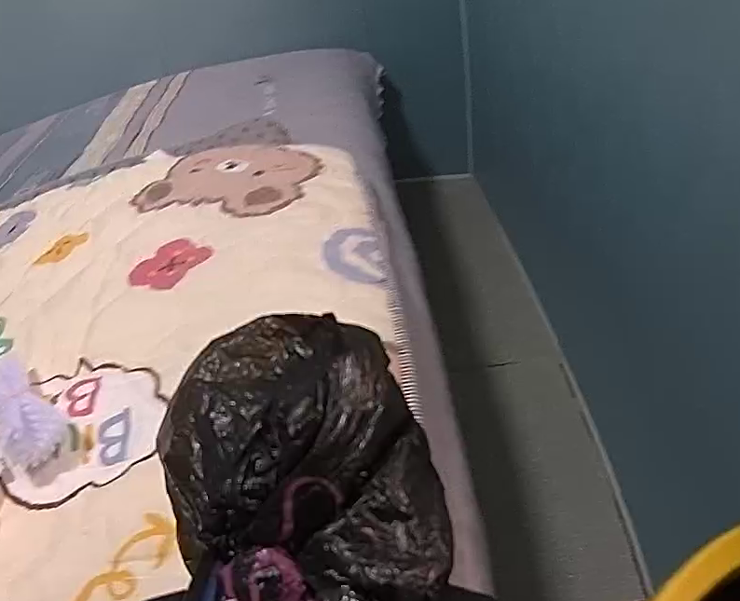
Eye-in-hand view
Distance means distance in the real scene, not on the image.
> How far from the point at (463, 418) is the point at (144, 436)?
0.745 m
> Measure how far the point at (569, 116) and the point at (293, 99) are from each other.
0.525 m
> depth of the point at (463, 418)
1.027 m
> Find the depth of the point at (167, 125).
1.098 m
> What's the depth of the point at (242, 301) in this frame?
0.473 m
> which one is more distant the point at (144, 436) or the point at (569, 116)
The point at (569, 116)
